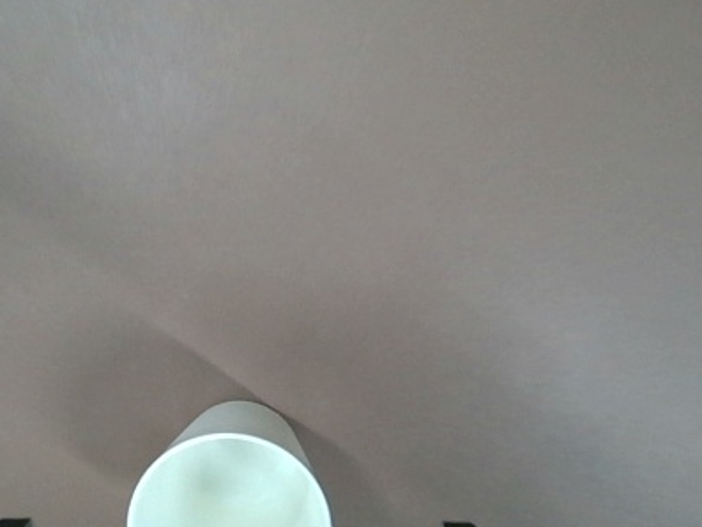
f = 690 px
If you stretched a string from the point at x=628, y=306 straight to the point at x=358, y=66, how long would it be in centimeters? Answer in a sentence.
It's about 18 cm.
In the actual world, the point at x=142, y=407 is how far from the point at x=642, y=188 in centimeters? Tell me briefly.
Just about 26 cm.
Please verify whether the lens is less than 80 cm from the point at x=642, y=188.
Yes.
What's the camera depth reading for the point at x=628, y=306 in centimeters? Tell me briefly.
Approximately 35 cm.
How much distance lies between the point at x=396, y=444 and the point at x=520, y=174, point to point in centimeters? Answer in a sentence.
I'd say 14 cm.
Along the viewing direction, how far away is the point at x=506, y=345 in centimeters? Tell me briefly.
Approximately 34 cm.
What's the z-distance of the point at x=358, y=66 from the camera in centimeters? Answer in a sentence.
I'd say 32 cm.
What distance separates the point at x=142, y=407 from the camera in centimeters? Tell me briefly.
Close to 32 cm.
